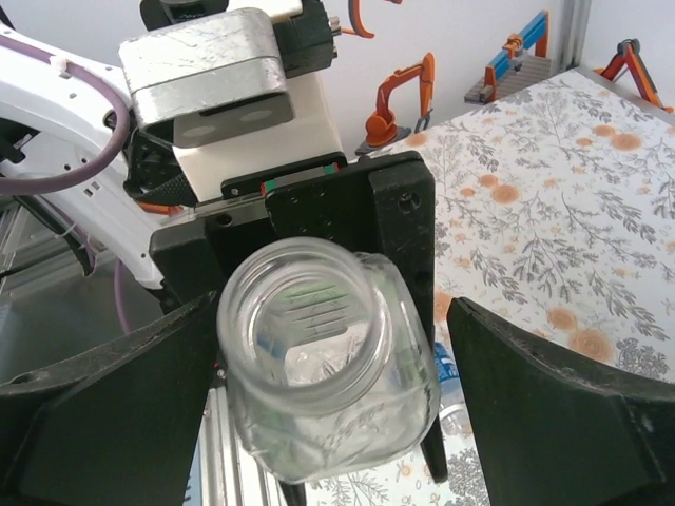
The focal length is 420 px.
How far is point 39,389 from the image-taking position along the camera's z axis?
0.205ft

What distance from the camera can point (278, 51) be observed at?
0.375 ft

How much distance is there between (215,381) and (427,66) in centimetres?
65.7

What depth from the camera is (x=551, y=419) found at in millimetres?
77

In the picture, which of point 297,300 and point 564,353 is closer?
point 564,353

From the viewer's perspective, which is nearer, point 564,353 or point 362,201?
point 564,353

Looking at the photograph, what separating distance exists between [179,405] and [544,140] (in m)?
0.73

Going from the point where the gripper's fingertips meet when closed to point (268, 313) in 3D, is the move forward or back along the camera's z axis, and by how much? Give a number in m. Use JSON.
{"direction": "back", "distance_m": 0.019}

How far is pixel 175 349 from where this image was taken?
107 millimetres

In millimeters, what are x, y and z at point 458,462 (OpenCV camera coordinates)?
(121, 216, 421)

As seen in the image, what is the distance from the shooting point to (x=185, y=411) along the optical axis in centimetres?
11.4

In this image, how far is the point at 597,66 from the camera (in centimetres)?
78.6

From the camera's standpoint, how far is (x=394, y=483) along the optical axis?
425 mm

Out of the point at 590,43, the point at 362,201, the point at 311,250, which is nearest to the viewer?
the point at 311,250

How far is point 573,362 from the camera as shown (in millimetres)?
86

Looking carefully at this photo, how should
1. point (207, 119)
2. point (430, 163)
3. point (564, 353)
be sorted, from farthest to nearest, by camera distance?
point (430, 163)
point (207, 119)
point (564, 353)

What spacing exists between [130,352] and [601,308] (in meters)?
0.53

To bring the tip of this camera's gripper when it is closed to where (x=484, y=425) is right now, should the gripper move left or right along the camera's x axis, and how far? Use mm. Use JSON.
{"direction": "right", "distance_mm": 41}

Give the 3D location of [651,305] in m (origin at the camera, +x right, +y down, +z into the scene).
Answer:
(0.355, 0.061, 0.467)

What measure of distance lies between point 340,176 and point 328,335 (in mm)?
56

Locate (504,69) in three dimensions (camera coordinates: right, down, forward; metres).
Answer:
(0.331, -0.366, 0.826)

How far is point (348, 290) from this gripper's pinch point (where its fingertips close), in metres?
0.02

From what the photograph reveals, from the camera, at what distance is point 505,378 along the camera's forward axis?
0.322ft

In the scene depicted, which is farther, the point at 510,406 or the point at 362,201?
the point at 362,201

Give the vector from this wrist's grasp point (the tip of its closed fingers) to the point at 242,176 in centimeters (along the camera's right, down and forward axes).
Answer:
(-3.5, -4.7, 0.7)
